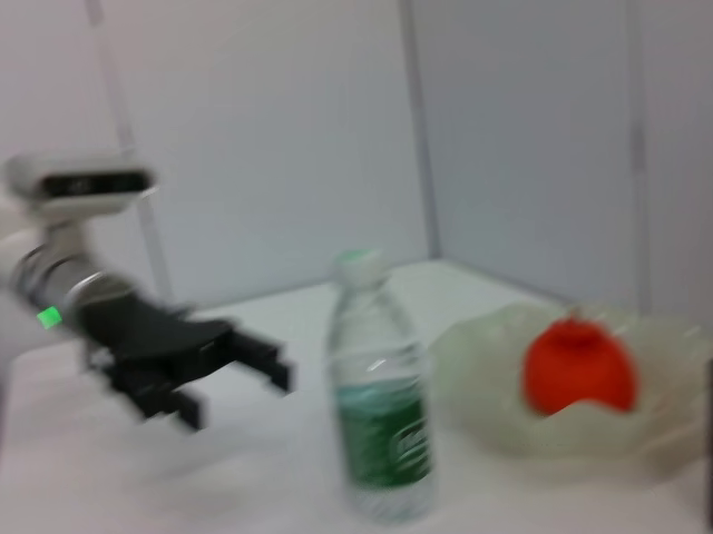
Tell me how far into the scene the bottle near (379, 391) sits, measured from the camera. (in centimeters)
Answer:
41 cm
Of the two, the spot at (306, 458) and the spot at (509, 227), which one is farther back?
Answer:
the spot at (509, 227)
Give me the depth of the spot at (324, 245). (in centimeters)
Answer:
98 cm
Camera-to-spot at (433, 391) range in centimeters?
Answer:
61 cm
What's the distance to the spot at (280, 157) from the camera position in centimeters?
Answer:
92 cm
